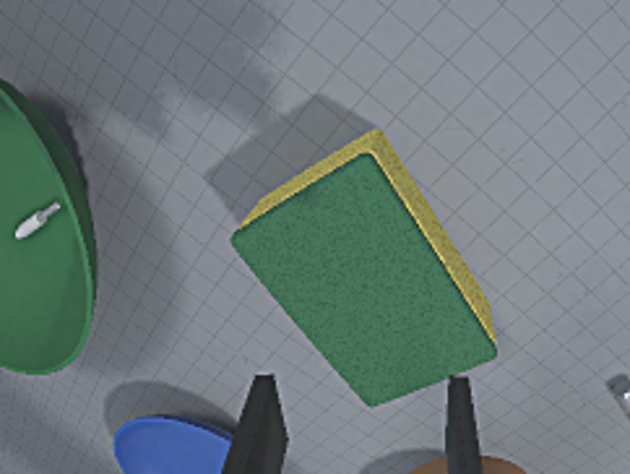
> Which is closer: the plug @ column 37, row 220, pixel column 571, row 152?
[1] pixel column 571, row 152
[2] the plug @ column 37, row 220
1
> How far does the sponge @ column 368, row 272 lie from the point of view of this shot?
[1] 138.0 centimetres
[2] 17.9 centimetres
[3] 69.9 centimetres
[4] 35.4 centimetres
2
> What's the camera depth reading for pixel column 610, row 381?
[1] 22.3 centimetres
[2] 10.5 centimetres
1
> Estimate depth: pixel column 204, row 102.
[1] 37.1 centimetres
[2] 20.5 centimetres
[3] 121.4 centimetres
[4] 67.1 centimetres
2
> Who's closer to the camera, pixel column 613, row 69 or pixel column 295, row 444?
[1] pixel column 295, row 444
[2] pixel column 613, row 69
2
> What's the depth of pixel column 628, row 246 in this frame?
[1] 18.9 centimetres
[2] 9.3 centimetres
1
